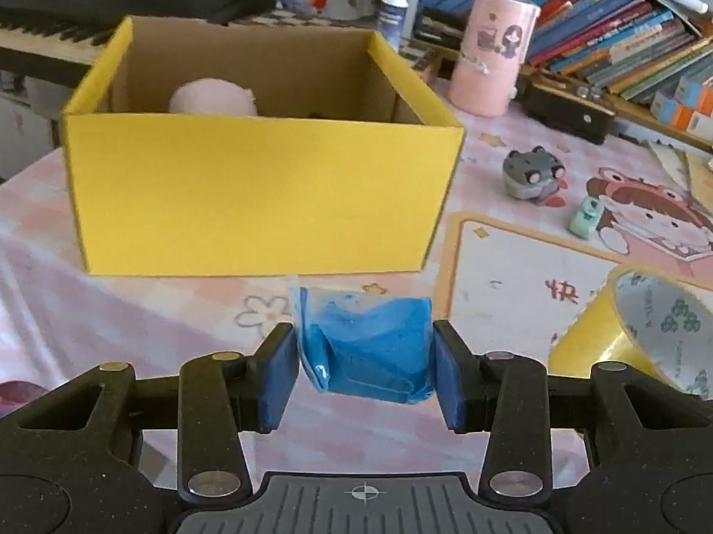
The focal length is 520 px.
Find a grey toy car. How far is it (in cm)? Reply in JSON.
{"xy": [534, 172], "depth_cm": 46.8}
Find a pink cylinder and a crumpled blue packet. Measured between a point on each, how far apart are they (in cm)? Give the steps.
Pink cylinder: pixel (491, 52), depth: about 62.4 cm
Crumpled blue packet: pixel (368, 351), depth: about 13.4 cm
Difference across the image: about 28.5 cm
Depth difference = 62.4 - 13.4 = 49.0 cm
Distance = sqrt(difference across the image^2 + depth difference^2) = sqrt(28.5^2 + 49.0^2) = 56.7 cm
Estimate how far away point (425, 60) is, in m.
0.68
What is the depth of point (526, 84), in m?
0.72
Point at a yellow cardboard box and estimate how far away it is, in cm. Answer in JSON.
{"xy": [254, 196], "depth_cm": 30.1}
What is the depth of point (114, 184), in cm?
27.1
